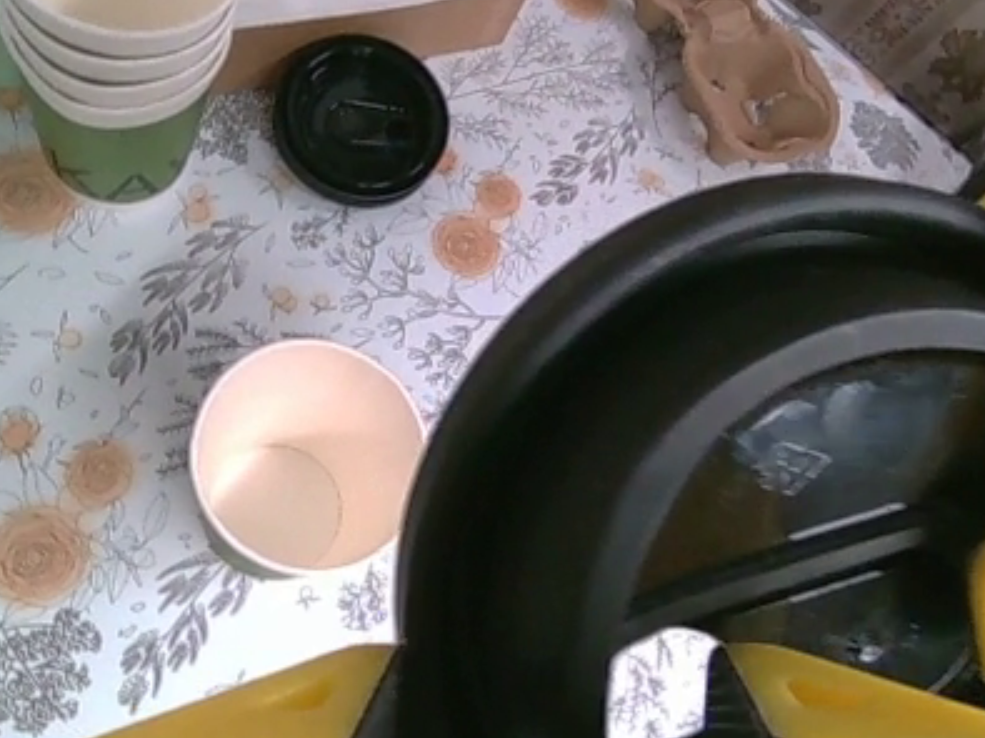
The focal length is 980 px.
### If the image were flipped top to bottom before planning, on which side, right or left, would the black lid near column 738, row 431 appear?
Right.

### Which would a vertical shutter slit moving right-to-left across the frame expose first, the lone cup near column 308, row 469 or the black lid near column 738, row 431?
The black lid.

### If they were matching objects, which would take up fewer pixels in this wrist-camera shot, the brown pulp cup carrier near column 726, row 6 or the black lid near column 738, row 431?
The brown pulp cup carrier.

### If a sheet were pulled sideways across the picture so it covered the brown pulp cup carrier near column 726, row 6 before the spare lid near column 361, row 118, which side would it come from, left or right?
Right.

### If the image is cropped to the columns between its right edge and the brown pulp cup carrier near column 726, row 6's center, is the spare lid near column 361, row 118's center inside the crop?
No.

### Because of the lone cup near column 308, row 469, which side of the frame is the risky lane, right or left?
Left.

